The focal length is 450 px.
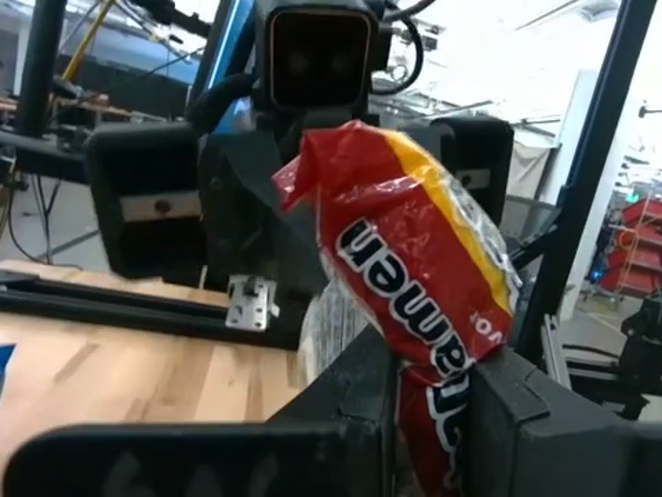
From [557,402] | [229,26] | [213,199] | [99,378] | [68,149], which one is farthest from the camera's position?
[68,149]

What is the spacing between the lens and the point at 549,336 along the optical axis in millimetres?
617

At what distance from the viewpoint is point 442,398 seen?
0.08m

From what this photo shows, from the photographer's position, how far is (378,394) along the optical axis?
0.07 metres

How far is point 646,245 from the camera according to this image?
4123 millimetres

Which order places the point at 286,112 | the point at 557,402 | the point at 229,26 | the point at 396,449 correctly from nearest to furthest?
1. the point at 557,402
2. the point at 396,449
3. the point at 286,112
4. the point at 229,26

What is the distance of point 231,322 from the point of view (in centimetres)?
58.8

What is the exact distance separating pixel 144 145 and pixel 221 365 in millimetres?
385

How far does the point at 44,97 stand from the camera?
3.178 ft

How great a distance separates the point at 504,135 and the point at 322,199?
0.531 feet

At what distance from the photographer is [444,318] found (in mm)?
78

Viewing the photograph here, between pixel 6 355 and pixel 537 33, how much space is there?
492.6cm

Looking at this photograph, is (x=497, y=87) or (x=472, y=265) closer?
(x=472, y=265)

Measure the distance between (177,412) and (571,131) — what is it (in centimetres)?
451.9

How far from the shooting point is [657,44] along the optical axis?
12.110 feet

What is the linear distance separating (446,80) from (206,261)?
5011 millimetres

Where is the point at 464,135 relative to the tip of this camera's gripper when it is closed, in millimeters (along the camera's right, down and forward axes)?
(42, -74, 101)

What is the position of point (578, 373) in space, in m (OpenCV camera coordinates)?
(0.393, 0.198, 0.667)

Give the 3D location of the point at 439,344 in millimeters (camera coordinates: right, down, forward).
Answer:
(19, 17, 78)

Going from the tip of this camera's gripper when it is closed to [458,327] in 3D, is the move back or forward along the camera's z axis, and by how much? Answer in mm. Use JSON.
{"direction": "back", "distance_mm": 30}

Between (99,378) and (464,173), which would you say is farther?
(99,378)

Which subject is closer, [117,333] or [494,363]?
[494,363]

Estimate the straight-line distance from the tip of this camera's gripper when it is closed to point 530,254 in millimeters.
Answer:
566

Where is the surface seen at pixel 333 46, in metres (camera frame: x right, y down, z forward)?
(0.001, -0.088, 0.196)

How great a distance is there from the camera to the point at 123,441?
0.04m

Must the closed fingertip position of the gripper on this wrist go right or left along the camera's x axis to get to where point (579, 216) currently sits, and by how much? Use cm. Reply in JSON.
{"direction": "right", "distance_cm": 33.1}
